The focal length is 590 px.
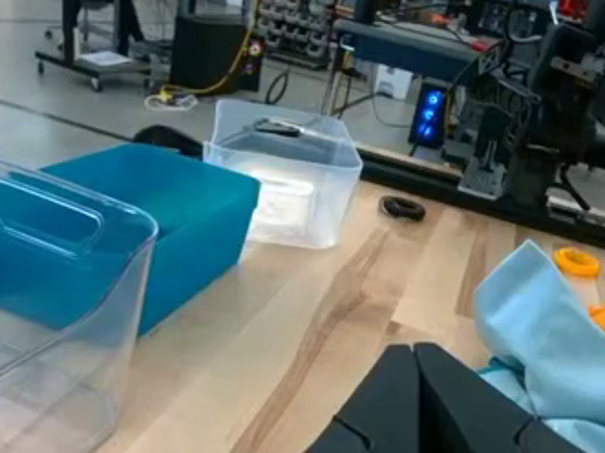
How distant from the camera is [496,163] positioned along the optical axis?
2.763ft

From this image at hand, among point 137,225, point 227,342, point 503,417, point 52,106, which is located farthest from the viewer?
point 52,106

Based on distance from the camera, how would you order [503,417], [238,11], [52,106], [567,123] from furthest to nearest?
[238,11] > [52,106] > [567,123] > [503,417]

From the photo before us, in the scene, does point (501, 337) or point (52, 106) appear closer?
point (501, 337)

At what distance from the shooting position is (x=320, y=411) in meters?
0.336

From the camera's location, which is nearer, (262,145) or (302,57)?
(262,145)

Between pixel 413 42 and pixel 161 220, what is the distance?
0.829 m

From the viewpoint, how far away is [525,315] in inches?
13.34

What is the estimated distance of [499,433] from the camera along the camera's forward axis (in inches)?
2.65

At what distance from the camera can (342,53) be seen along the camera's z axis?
4.372ft

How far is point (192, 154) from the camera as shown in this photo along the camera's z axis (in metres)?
0.673

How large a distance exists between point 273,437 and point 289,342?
0.093m

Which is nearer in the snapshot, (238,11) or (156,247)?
(156,247)

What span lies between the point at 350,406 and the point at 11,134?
357.2 cm

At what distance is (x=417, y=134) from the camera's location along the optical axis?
13.671 feet

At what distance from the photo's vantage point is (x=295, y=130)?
2.325 ft

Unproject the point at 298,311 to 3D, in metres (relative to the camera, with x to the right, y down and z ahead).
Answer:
(-0.002, 0.063, 0.436)

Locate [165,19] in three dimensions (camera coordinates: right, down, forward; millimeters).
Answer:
(-1090, -1666, 5009)

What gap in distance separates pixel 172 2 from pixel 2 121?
6.952 ft

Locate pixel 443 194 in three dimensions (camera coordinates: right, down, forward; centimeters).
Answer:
(17.7, -4.0, 73.1)

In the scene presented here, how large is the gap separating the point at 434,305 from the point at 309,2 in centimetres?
486.5

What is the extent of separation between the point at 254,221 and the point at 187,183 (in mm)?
67

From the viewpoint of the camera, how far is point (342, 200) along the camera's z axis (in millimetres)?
532
